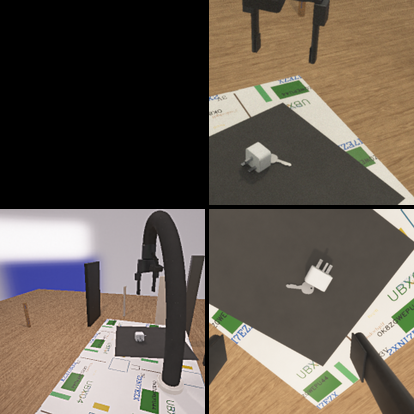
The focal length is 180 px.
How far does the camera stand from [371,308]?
15.63 inches

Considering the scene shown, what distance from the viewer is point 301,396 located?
62.89 inches

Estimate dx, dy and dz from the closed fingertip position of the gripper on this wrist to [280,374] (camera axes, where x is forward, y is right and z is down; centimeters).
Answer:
(31.7, -6.1, 13.2)

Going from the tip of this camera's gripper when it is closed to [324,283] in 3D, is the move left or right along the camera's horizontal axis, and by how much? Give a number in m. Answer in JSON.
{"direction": "right", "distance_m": 0.041}

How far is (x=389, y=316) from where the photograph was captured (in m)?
0.40

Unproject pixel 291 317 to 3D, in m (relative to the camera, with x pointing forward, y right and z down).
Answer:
(0.399, -0.045, 0.014)

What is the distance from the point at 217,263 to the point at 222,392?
1.57 metres

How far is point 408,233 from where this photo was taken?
351 mm

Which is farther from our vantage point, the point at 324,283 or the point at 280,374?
the point at 280,374

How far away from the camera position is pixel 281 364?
0.44 m

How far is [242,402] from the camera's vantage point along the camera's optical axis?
5.261ft

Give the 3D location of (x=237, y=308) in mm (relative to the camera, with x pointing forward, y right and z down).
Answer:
(390, -160, -5)

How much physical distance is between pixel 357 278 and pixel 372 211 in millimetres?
124

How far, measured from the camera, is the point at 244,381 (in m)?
1.53

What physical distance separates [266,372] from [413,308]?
4.475 feet

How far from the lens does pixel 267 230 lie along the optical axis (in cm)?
34.2

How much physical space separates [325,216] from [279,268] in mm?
129

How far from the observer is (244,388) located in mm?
1558

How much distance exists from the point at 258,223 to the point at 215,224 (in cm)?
8.3

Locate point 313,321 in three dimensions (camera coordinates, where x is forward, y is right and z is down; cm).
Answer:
(40.3, 0.4, 2.3)

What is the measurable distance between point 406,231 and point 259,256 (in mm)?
291
